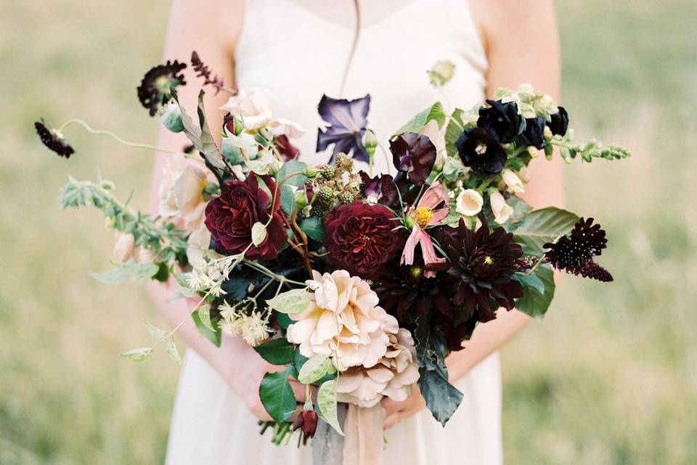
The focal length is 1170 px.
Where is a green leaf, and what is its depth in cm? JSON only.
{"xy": [201, 134], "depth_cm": 100.4}
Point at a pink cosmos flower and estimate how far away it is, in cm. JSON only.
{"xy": [424, 219], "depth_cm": 103.2}
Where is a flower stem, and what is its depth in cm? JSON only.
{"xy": [112, 136], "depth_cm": 114.7}
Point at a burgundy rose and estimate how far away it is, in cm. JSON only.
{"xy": [243, 217], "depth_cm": 100.8}
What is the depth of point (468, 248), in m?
1.02
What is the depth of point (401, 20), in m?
1.49
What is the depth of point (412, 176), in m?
1.05
